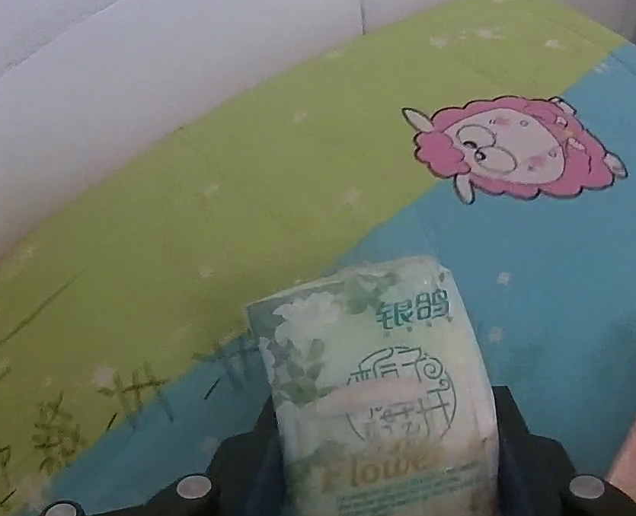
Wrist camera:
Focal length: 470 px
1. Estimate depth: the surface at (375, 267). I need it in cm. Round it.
12
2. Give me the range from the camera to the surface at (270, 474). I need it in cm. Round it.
9
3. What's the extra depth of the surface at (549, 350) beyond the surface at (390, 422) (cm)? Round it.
3
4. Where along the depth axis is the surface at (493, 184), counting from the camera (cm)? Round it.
16
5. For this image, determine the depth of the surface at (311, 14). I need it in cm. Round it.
24
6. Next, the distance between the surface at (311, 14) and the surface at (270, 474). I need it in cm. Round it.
23
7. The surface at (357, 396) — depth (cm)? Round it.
10
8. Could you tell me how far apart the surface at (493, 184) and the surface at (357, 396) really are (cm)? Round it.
10
